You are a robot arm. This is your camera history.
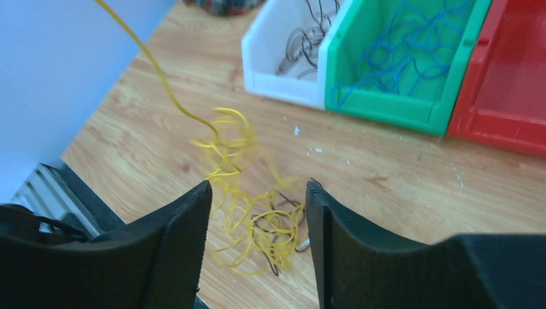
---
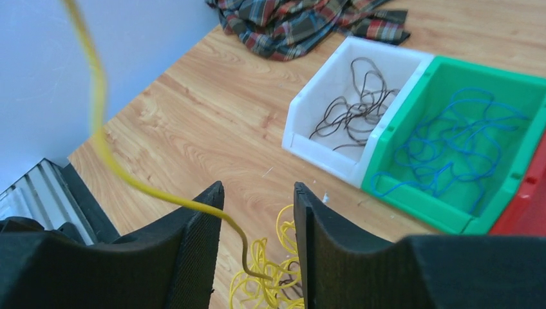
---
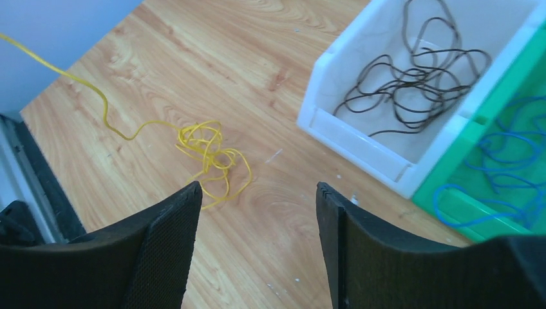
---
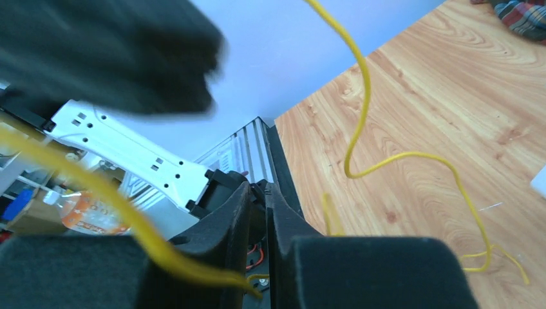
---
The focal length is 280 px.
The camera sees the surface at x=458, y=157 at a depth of 350 mm.
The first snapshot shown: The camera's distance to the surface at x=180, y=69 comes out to 523 mm.
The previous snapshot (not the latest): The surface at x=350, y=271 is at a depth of 87 mm.
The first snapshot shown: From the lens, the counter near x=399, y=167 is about 277 mm away.
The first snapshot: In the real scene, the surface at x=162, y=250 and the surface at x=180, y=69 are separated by 500 mm, point to point.
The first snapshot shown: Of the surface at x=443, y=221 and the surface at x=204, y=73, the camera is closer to the surface at x=443, y=221.
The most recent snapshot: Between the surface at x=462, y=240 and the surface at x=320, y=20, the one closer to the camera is the surface at x=462, y=240.
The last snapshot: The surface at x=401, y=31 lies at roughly 559 mm from the camera.
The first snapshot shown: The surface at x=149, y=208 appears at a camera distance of 402 mm.
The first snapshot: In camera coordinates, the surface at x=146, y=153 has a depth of 459 mm.
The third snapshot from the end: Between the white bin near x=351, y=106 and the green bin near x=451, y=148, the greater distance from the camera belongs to the white bin.
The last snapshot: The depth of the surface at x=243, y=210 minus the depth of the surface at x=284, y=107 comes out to -579 mm.
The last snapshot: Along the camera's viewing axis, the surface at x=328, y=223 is 407 mm out.
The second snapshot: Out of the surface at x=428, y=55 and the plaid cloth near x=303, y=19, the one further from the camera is the plaid cloth near x=303, y=19.
